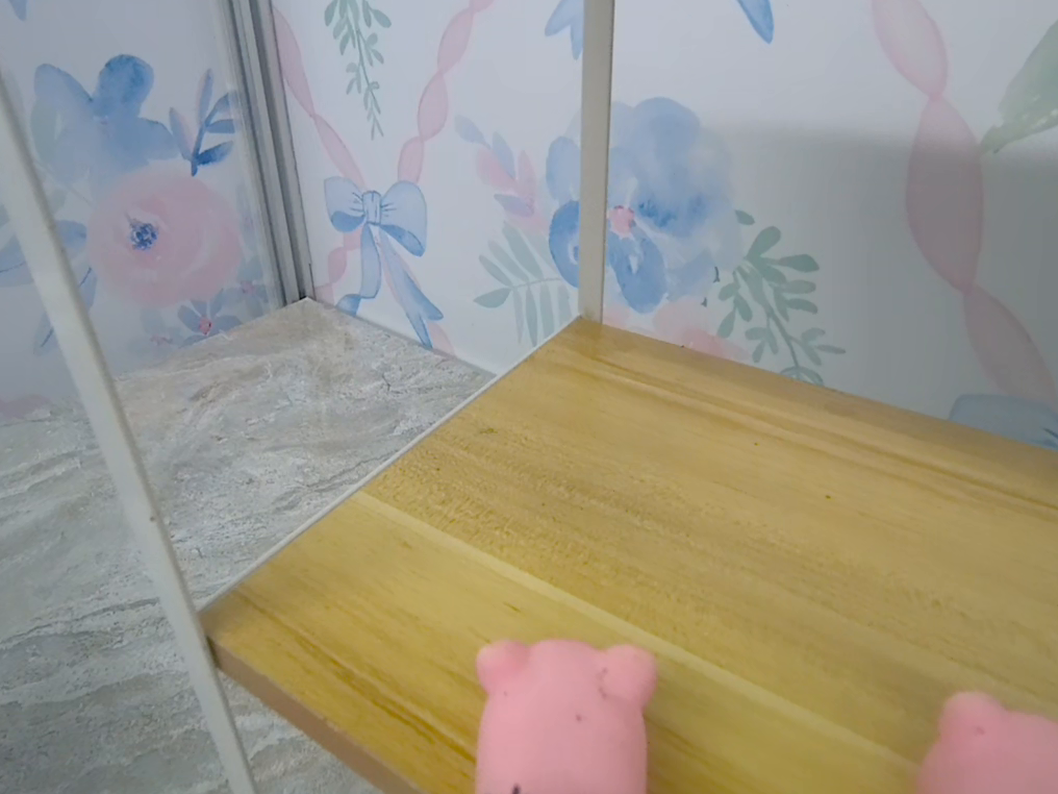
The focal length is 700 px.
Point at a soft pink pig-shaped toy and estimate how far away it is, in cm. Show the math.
Location: (561, 745)
Endpoints: (477, 761), (646, 775)
Size in the image = sqrt((646 - 477)**2 + (775 - 761)**2) = 170 px
True size ~ 2.9 cm
Depth = focal length * true size / size in the image = 700 * 2.9 / 170 = 11.9 cm
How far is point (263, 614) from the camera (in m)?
0.174
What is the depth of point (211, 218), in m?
0.697
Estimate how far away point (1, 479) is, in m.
0.494
